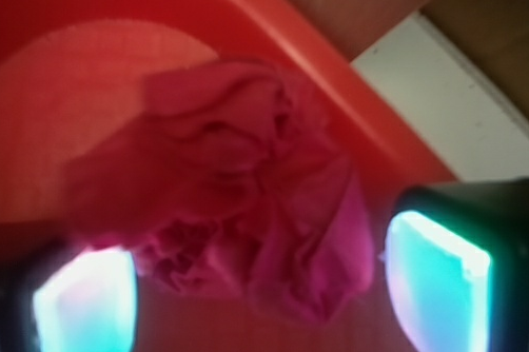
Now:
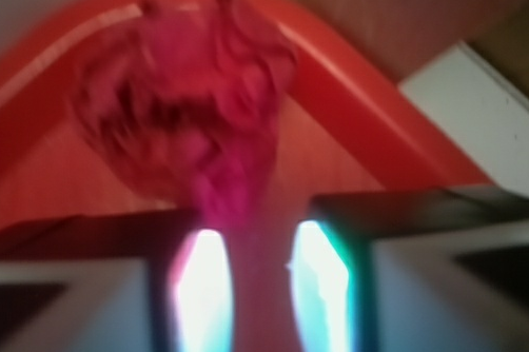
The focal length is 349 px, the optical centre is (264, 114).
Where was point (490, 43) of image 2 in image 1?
[458, 24]
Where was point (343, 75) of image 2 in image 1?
[288, 46]
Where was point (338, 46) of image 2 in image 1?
[285, 14]
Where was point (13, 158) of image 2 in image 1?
out of view
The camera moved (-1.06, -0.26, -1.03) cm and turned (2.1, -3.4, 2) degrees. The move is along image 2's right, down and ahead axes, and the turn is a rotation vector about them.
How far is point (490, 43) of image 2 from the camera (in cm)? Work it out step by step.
In image 1: (458, 24)
Lens distortion: too large to triangulate
Estimated depth: about 11.4 cm
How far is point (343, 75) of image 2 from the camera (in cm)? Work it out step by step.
In image 1: (288, 46)
Lens distortion: small
Without the rotation = (288, 46) rotated by (-2.1, 3.4, -2) degrees = (307, 58)
Parallax in x = 307 - 343 = -36 px
Pixels from centre = 307 - 264 = 43 px
Depth = (focal length * move right - pixels from centre * move ahead) / parallax = (349 * (-1.06) - 43 * (-1.03)) / (-36) = (-369.94 - (-44.29)) / (-36) = -325.65 / (-36) = 9.0 cm
